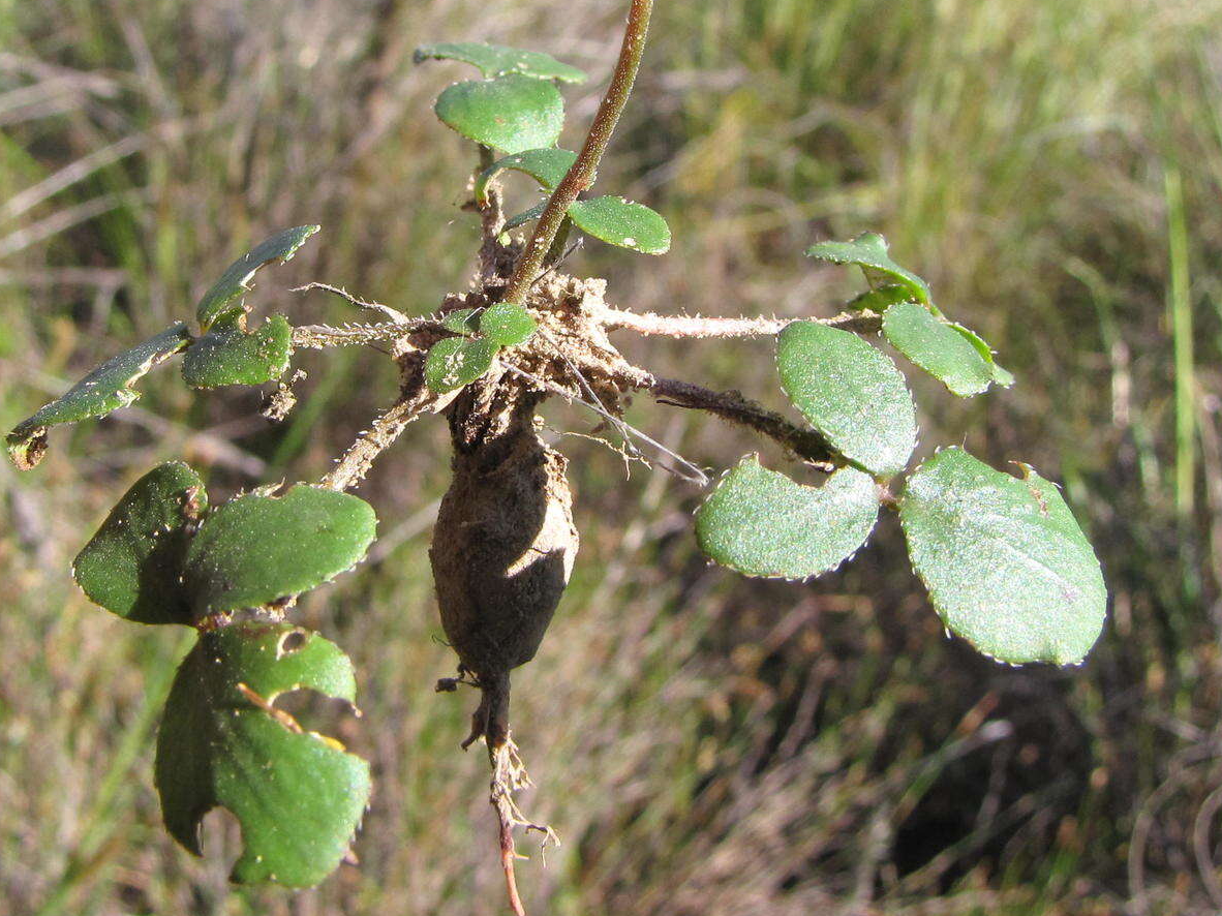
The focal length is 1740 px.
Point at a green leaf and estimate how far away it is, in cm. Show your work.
Position in the image: (262, 753)
Edges: (225, 630), (298, 884)
Size in the image = √((298 − 225)² + (884 − 630)²) = 264 px
Real size ≈ 1.3 cm
Distance = focal length × real size / size in the image = 1740 × 1.3 / 264 = 8.6 cm
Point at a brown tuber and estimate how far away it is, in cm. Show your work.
Position in the image: (500, 547)
Edges: (492, 746), (505, 391)
Size in the image = √((505 − 492)² + (746 − 391)²) = 355 px
Real size ≈ 2.1 cm
Distance = focal length × real size / size in the image = 1740 × 2.1 / 355 = 10.3 cm
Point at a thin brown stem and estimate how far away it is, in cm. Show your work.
Position in the image: (738, 416)
Edges: (628, 371), (844, 458)
Size in the image = √((844 − 628)² + (458 − 371)²) = 233 px
Real size ≈ 1.3 cm
Distance = focal length × real size / size in the image = 1740 × 1.3 / 233 = 9.7 cm
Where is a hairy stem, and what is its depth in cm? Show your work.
Position in the image: (708, 325)
Edges: (596, 321), (864, 316)
Size in the image = √((864 − 596)² + (321 − 316)²) = 268 px
Real size ≈ 1.5 cm
Distance = focal length × real size / size in the image = 1740 × 1.5 / 268 = 9.7 cm
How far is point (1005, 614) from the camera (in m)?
0.087
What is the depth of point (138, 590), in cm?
9.1
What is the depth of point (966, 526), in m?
0.089
